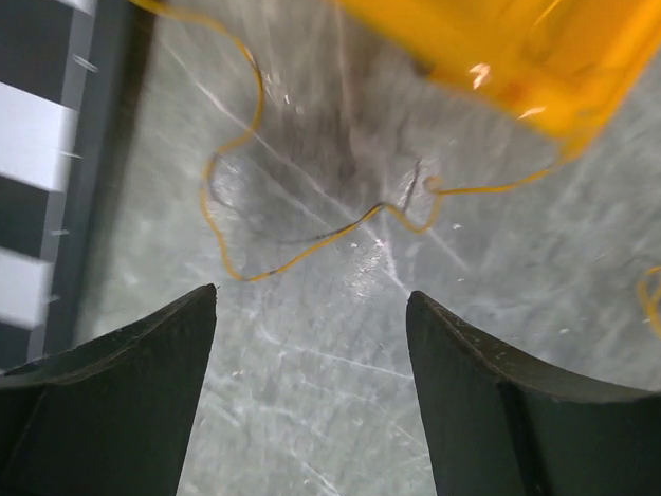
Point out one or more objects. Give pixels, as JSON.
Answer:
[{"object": "yellow cable", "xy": [308, 248]}]

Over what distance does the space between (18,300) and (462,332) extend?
0.650 feet

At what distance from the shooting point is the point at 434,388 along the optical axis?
0.359ft

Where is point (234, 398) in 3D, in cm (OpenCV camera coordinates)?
(-5.6, 8.7, 23.9)

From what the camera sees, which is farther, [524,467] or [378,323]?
[378,323]

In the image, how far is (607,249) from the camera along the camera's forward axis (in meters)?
0.20

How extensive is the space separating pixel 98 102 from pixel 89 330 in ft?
0.41

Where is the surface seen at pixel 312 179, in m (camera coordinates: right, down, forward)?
(-0.008, -0.031, 0.190)

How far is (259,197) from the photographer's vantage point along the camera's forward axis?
0.19 m

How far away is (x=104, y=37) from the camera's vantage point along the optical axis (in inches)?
5.84

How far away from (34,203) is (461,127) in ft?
0.61

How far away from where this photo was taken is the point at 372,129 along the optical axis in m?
0.18

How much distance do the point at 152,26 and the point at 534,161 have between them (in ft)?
0.57

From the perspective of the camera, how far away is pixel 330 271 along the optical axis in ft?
0.68

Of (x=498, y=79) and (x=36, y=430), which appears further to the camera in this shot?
(x=498, y=79)

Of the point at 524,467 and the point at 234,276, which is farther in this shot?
the point at 234,276

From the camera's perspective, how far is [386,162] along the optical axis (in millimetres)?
187

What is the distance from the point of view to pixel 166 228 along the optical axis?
198mm
